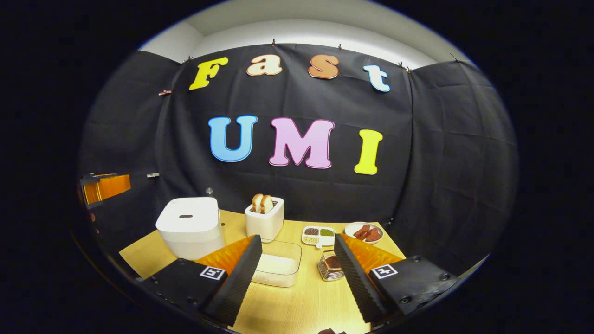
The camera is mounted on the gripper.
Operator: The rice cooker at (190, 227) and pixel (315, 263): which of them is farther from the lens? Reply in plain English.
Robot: Pixel (315, 263) is the farther one.
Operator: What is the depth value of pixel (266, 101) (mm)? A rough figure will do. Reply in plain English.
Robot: It's 773 millimetres away.
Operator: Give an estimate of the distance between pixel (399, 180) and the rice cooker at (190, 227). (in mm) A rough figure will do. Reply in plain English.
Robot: Roughly 1186 millimetres.
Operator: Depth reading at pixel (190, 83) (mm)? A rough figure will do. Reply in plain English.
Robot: The depth is 647 millimetres.
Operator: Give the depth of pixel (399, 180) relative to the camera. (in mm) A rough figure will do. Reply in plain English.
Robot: Pixel (399, 180) sits about 871 millimetres away.
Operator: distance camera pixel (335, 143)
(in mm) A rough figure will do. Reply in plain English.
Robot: The depth is 823 millimetres.
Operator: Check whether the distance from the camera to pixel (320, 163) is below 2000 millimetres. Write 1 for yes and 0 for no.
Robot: 1
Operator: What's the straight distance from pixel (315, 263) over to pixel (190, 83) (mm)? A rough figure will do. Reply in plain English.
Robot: approx 1387 millimetres
